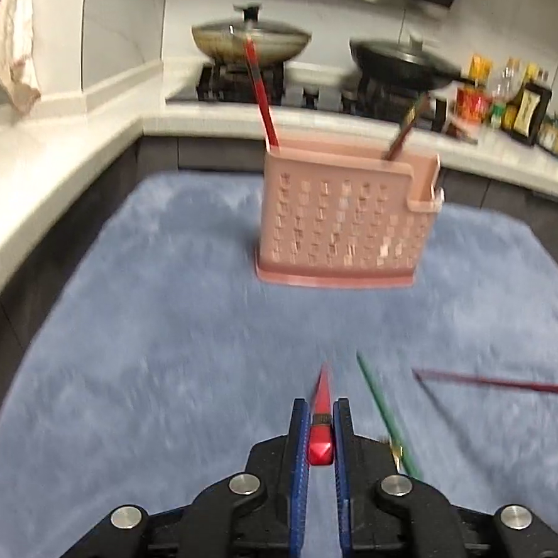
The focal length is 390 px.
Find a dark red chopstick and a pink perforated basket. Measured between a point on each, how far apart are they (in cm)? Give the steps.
Dark red chopstick: pixel (440, 376), depth ≈ 35.3 cm
Pink perforated basket: pixel (345, 219), depth ≈ 37.3 cm
Difference across the image ≈ 17.6 cm
Depth difference = 37.3 - 35.3 = 2.0 cm
Total distance = √(difference across the image² + depth difference²) = √(17.6² + 2.0²) = 17.7 cm
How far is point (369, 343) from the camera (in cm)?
37.0
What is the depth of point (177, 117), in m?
0.669
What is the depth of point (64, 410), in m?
0.258
